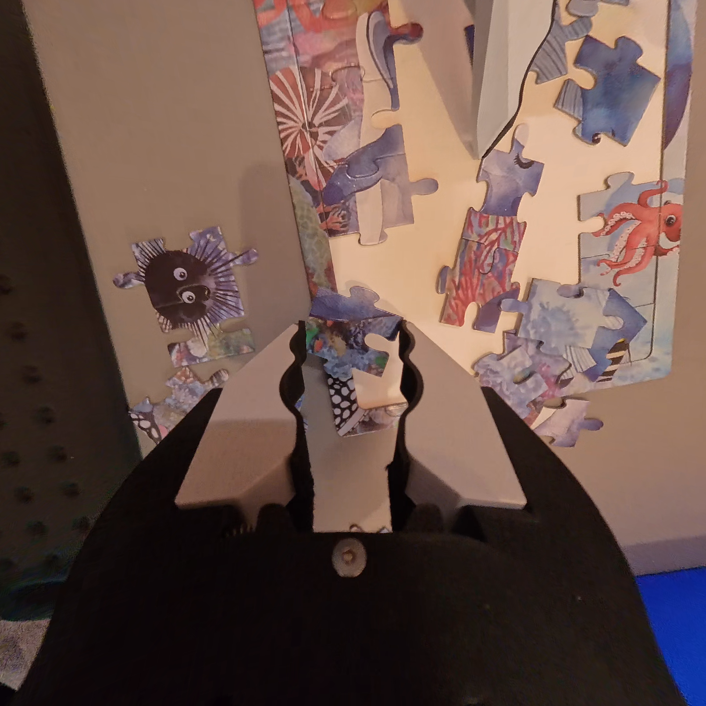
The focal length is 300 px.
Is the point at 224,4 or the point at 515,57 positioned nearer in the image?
the point at 515,57

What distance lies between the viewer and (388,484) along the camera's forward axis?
0.640 feet

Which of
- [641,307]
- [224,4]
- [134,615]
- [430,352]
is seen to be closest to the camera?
[134,615]

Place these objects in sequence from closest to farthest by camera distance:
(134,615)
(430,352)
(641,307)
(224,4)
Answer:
(134,615) < (430,352) < (224,4) < (641,307)

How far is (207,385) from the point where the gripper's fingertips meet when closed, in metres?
0.094

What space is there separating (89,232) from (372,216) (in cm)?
14.7

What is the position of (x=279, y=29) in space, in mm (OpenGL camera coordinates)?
(-35, 153, -140)

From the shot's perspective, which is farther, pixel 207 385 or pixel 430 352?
pixel 207 385

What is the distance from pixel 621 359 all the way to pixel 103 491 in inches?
12.49

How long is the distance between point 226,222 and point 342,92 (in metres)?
0.087

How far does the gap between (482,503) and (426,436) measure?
0.019 m

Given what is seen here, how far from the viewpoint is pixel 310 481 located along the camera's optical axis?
0.190 metres

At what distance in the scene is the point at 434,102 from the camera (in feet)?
0.495

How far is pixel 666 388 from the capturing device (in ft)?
0.635

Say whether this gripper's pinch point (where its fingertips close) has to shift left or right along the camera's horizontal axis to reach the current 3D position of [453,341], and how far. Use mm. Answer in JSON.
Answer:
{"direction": "right", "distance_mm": 60}

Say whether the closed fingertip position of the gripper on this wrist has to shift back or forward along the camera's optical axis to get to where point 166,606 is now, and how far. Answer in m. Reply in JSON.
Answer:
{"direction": "back", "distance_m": 0.109}

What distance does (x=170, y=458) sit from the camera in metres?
0.070

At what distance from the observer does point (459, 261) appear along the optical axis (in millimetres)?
167

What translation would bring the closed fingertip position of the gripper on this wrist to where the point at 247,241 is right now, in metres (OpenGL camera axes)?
(-0.057, 0.045, -0.007)

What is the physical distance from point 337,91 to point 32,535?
0.942ft

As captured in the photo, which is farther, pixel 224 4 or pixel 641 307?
pixel 641 307

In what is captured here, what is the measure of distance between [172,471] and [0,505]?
0.598 feet

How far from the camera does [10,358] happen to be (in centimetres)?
14.3

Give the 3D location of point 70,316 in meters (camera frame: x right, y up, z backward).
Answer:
(-0.141, 0.018, -0.148)

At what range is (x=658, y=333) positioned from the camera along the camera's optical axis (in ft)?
0.607

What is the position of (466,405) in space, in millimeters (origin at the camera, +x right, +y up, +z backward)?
(33, -15, -86)

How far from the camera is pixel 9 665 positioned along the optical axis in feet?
2.384
